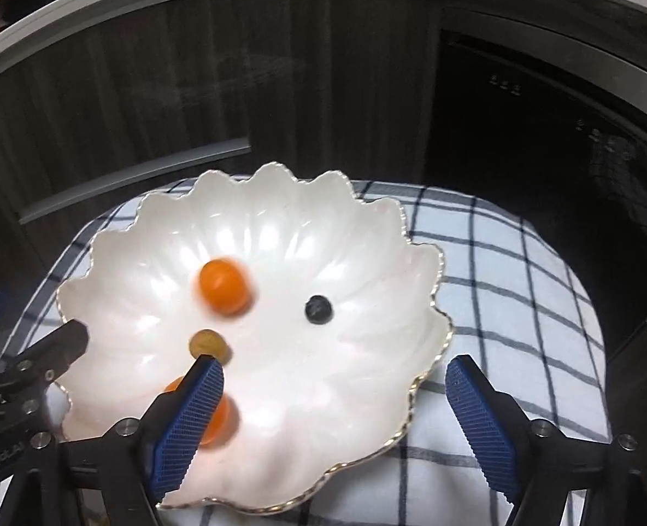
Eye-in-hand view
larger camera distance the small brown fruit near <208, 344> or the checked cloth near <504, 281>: checked cloth
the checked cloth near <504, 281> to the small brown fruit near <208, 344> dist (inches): 10.2
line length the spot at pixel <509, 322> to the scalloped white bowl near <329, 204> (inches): 7.4
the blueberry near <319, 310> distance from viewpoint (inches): 10.0
